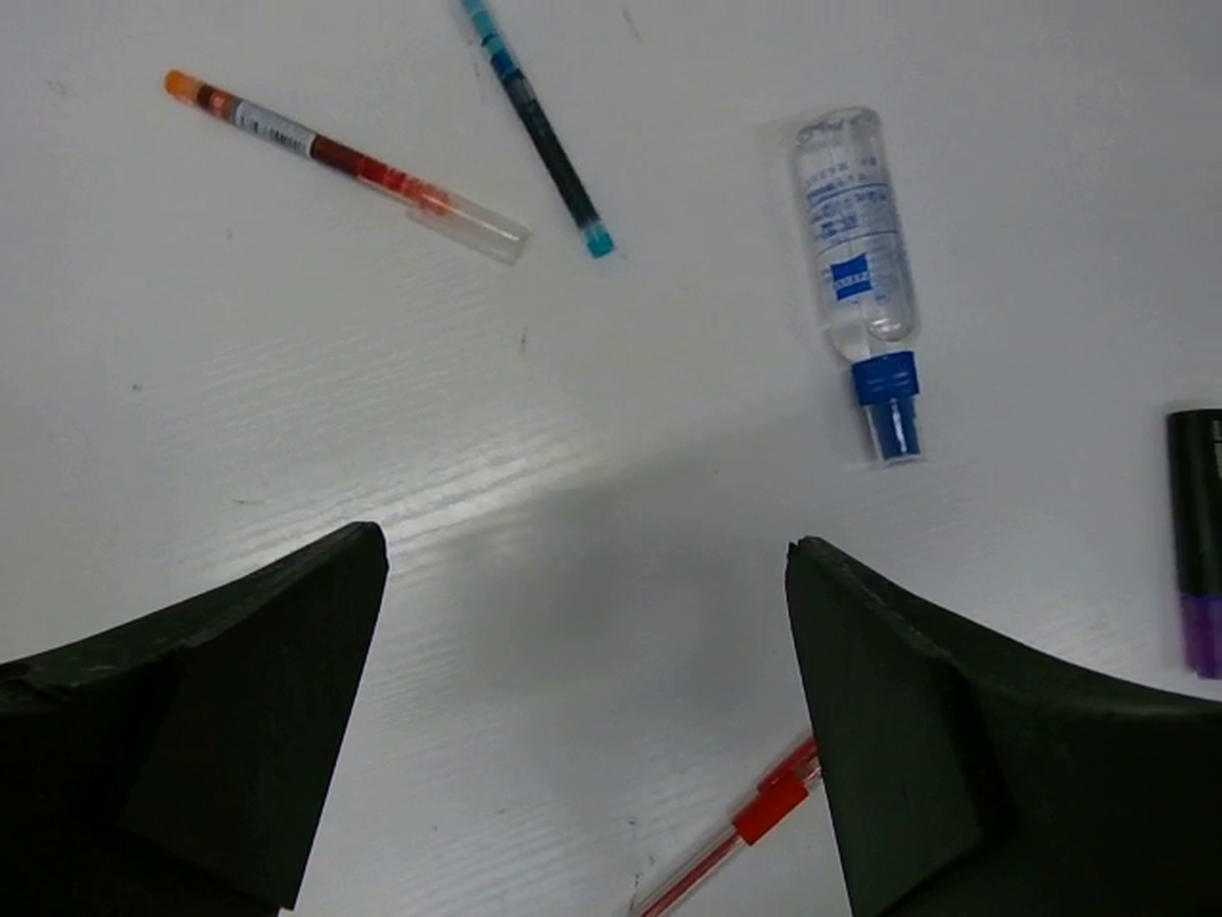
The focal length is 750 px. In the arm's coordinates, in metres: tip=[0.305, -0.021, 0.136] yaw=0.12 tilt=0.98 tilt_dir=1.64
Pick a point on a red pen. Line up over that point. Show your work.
Red pen: pixel (787, 784)
Where the gripper would land: (568, 545)
Gap right in the image ≈ 0.082 m
Gap up in the image ≈ -0.086 m
Image right, in the arm's axes = (cos(yaw), sin(yaw)) = (cos(0.12), sin(0.12)) = (0.993, 0.120)
Image up, in the arm's axes = (-sin(yaw), cos(yaw)) = (-0.120, 0.993)
Move = gap right · image right + gap up · image up = 0.082 · (0.993, 0.120) + (-0.086) · (-0.120, 0.993) = (0.092, -0.076) m
Goal = tip + move = (0.305, -0.021) + (0.092, -0.076) = (0.397, -0.097) m
Length of the move = √(0.092² + (-0.076)²) = 0.119 m
Lined up to begin with (within 0.02 m)? 0.119 ≥ 0.02, so no
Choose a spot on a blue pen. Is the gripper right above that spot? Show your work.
Blue pen: pixel (503, 58)
Where the gripper would land: (568, 545)
Gap right in the image ≈ -0.028 m
Gap up in the image ≈ 0.184 m
Image right, in the arm's axes = (cos(yaw), sin(yaw)) = (cos(0.12), sin(0.12)) = (0.993, 0.120)
Image up, in the arm's axes = (-sin(yaw), cos(yaw)) = (-0.120, 0.993)
Move = gap right · image right + gap up · image up = -0.028 · (0.993, 0.120) + 0.184 · (-0.120, 0.993) = (-0.050, 0.179) m
Goal = tip + move = (0.305, -0.021) + (-0.050, 0.179) = (0.255, 0.158) m
Length of the move = √((-0.050)² + 0.179²) = 0.186 m
Lined up (within 0.02 m)? 0.186 ≥ 0.02, so no
